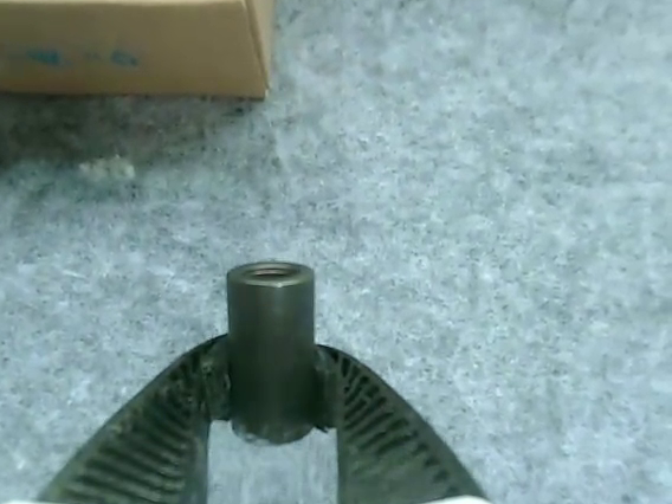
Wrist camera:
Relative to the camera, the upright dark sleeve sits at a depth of 10.9 cm.
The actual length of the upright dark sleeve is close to 3.8 cm.
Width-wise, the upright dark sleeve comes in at 1.9 cm.
